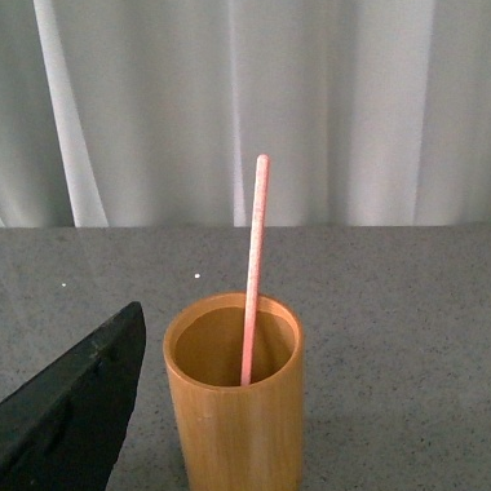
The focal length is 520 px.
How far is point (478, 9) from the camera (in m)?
0.528
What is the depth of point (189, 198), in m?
0.662
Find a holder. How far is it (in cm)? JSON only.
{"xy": [235, 403], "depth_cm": 27.5}
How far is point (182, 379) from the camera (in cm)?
27.6
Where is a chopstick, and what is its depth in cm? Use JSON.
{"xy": [253, 265], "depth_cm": 32.5}
